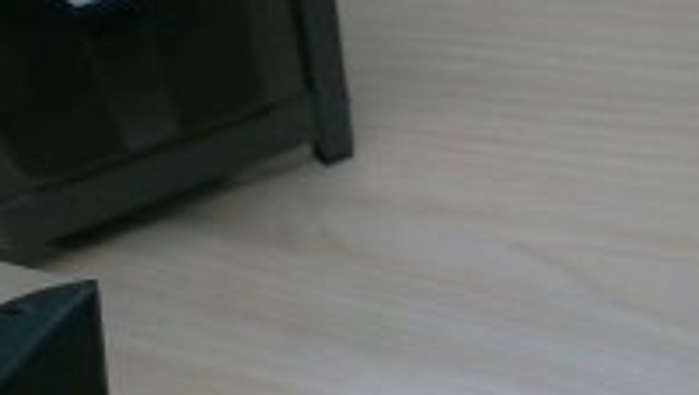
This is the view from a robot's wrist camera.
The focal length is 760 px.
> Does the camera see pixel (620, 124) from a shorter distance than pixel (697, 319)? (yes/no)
no
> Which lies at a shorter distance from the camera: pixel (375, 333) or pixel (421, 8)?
When pixel (375, 333) and pixel (421, 8) are compared by distance to the camera, the closer is pixel (375, 333).
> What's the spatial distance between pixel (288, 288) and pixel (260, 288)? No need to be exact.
From pixel (288, 288) to pixel (260, 288) it is 0.01 meters.
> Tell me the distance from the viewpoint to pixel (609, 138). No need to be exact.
The camera's distance to pixel (609, 138) comes out to 0.29 meters.
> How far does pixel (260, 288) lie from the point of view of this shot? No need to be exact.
Pixel (260, 288) has a depth from the camera of 0.25 meters.
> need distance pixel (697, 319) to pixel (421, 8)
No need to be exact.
Straight-line distance, pixel (697, 319) to pixel (421, 8): 0.21 meters.
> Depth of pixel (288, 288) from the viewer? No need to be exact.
From the viewpoint of this photo, pixel (288, 288) is 0.25 meters away.
